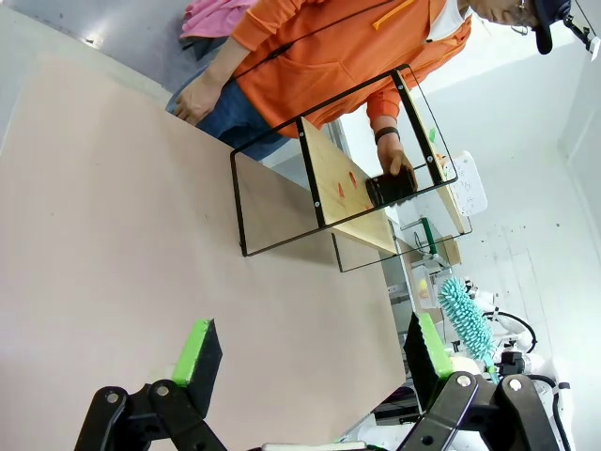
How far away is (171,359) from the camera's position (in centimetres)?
36.4

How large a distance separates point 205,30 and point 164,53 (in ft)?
0.97

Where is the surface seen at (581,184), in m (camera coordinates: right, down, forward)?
(2.880, -0.611, 2.701)

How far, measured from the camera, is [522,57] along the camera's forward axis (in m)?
1.85

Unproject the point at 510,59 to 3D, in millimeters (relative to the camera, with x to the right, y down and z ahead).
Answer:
(1452, -1309, 1873)

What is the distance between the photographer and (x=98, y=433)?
2.74 inches

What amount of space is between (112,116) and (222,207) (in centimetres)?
23.6

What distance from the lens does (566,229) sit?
8.926 feet

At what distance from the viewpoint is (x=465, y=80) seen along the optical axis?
6.939ft

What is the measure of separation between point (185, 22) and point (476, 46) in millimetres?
1976

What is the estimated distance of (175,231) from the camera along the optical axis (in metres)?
0.44

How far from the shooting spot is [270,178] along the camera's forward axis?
74.5cm

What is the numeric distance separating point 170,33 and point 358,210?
2036 millimetres

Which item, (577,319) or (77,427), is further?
(577,319)

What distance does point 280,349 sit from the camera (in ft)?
1.83

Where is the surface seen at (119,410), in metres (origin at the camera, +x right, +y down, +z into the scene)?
(-0.055, 0.049, 0.080)

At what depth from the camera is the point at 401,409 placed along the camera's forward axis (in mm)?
2063

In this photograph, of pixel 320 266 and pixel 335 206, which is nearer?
pixel 335 206

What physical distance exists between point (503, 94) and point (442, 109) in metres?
0.56

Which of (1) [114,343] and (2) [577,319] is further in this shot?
(2) [577,319]

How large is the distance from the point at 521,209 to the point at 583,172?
83.1 centimetres

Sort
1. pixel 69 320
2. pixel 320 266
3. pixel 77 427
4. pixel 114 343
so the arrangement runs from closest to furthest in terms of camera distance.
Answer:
1. pixel 77 427
2. pixel 69 320
3. pixel 114 343
4. pixel 320 266

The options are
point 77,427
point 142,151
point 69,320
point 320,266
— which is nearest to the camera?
point 77,427
